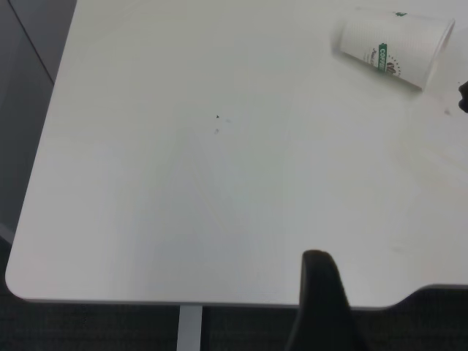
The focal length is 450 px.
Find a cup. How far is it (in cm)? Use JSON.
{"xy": [393, 47], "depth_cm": 55.4}
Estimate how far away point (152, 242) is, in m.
0.497
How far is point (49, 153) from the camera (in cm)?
54.7
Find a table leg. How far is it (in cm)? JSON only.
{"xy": [190, 325], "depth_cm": 117.7}
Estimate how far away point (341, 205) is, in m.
0.517
